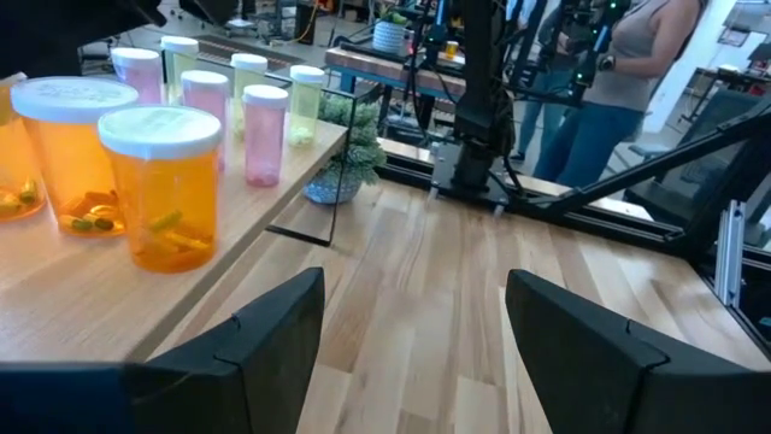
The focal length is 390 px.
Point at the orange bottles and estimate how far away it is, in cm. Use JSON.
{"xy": [163, 181], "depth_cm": 15.6}
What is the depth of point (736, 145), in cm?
54.7
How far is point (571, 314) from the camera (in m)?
0.077
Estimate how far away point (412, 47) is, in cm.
161.8
